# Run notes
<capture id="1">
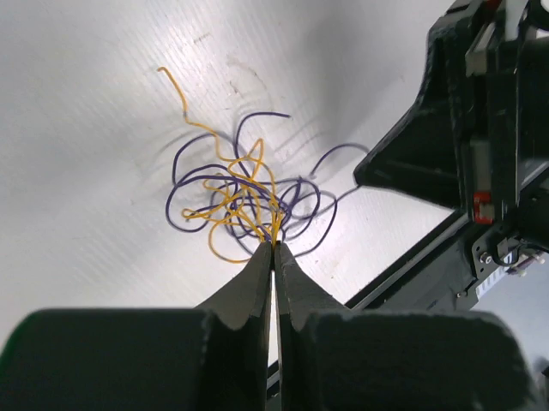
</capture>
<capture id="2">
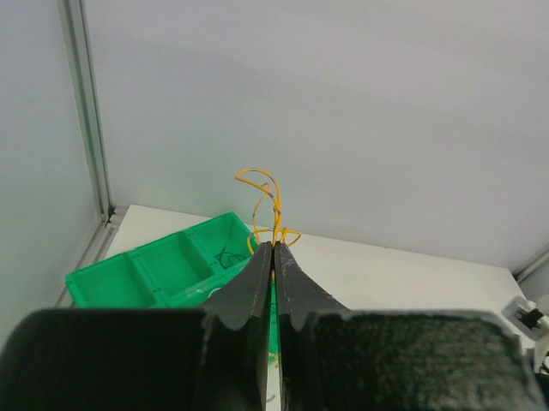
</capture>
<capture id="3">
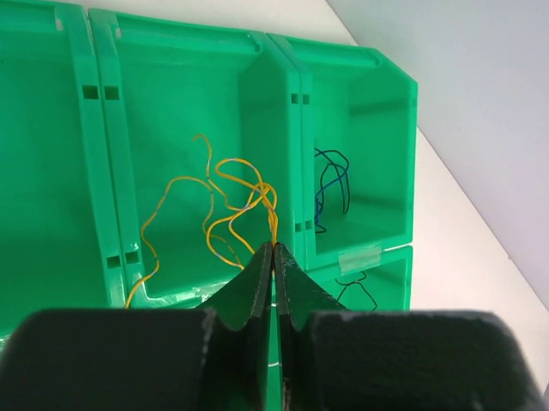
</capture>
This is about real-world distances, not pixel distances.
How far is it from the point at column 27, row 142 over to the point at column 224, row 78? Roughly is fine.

roughly 0.14 meters

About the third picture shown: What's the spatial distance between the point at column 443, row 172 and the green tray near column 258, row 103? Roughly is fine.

roughly 0.30 meters

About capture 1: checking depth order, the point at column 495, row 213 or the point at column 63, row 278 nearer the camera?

the point at column 495, row 213

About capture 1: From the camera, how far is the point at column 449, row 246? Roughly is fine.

roughly 0.38 meters

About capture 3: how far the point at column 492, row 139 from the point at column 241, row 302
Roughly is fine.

roughly 0.38 meters

